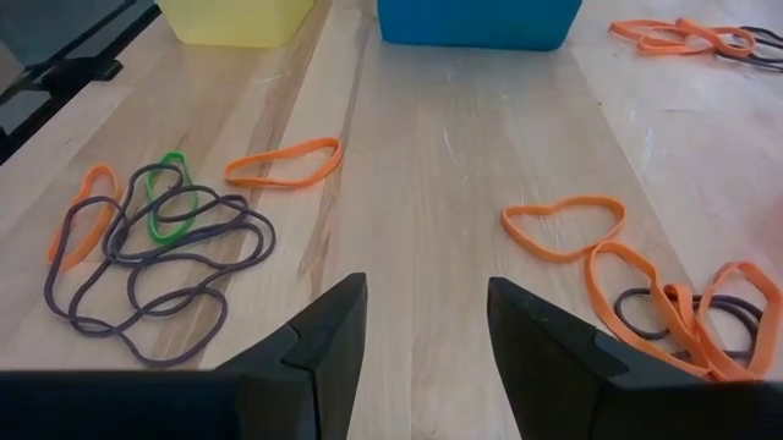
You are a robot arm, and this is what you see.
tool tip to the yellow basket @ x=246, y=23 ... 34.4 centimetres
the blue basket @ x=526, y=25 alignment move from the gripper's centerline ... right by 10.4 centimetres / up by 9.5 centimetres
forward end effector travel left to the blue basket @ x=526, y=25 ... 28.4 centimetres
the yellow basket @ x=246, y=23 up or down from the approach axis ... up
